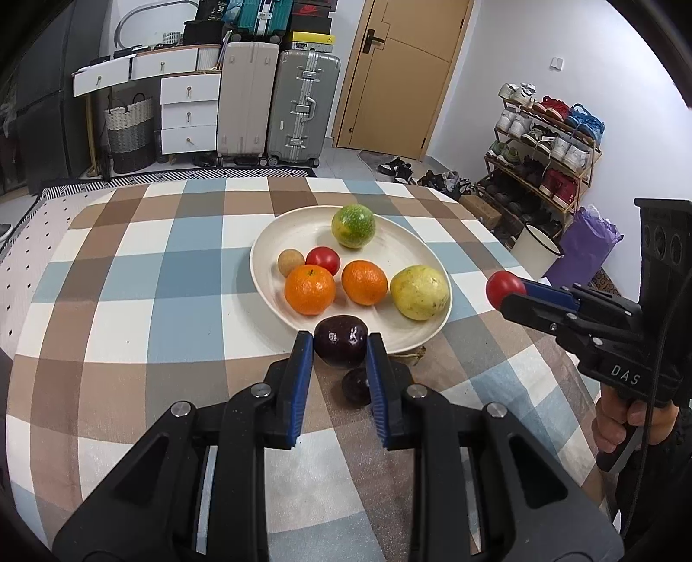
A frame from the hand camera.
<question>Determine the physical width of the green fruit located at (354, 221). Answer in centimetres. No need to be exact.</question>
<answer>6</answer>
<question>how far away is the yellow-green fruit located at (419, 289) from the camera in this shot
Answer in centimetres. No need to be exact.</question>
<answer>27</answer>
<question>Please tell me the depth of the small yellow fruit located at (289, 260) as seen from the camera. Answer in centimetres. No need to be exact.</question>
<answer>30</answer>
